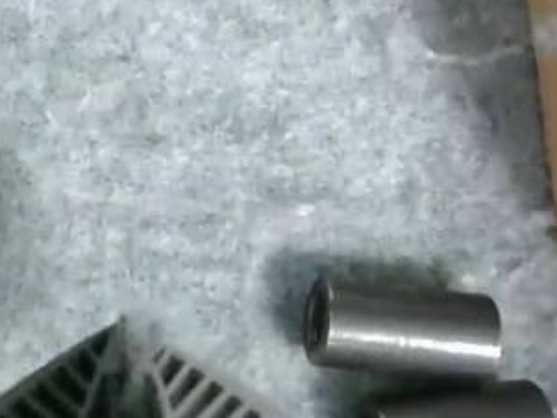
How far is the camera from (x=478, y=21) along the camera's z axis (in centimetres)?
18.6

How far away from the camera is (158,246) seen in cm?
16.3

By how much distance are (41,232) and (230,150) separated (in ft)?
0.135

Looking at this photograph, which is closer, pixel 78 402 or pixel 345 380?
pixel 78 402

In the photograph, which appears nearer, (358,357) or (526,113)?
(358,357)

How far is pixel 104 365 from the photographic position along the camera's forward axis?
114 millimetres

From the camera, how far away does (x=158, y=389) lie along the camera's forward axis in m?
0.110

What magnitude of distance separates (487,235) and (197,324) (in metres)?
0.064

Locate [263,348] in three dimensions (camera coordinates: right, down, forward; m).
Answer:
(-0.003, 0.028, 0.166)

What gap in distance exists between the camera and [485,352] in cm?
16.0

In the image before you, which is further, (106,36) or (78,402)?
(106,36)

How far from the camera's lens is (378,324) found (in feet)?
0.513

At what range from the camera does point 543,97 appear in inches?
7.22

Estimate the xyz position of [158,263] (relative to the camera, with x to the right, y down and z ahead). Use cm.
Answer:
(-2.4, 1.1, 16.3)

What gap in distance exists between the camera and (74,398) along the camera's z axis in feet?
0.372

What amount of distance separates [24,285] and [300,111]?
0.216 ft

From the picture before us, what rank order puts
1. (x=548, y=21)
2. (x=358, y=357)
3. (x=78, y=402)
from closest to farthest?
(x=78, y=402), (x=358, y=357), (x=548, y=21)

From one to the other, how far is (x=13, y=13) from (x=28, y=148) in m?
0.027

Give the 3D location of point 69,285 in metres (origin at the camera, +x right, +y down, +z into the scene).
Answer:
(-0.040, 0.015, 0.158)

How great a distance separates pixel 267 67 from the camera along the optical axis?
0.173 metres

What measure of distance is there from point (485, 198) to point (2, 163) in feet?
0.326

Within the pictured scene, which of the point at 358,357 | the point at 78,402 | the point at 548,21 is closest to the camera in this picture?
the point at 78,402

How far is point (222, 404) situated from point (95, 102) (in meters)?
0.078
